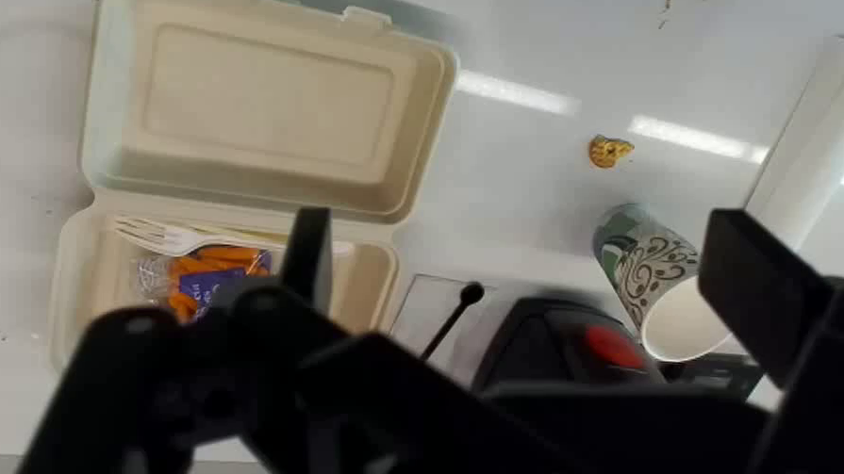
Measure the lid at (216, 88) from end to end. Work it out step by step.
True span ≈ 22.7 cm
Edges: (90, 73), (439, 117)
Apparent span = √((439 − 90)² + (117 − 73)²) = 352 px
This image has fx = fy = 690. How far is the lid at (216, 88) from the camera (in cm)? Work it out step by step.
Distance from the camera = focal length × true span ÷ apparent span = 690 × 22.7 ÷ 352 = 44.5 cm
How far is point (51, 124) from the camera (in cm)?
45.4
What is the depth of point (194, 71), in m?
0.454
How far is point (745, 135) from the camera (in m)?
0.563
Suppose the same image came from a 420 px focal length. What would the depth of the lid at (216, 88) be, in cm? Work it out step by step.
Distance from the camera = focal length × true span ÷ apparent span = 420 × 22.7 ÷ 352 = 27.1 cm
